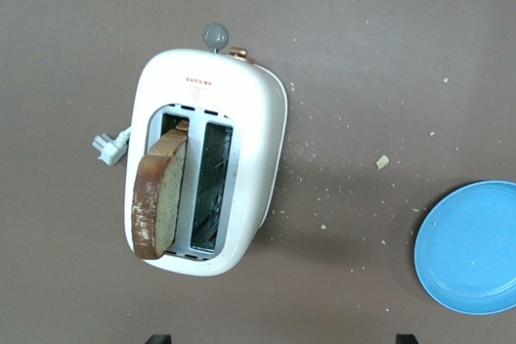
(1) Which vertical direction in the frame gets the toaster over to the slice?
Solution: down
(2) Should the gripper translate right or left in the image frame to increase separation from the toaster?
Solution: right
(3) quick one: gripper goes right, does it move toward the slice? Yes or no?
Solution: no
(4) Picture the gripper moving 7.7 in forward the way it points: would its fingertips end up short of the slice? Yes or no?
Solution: no
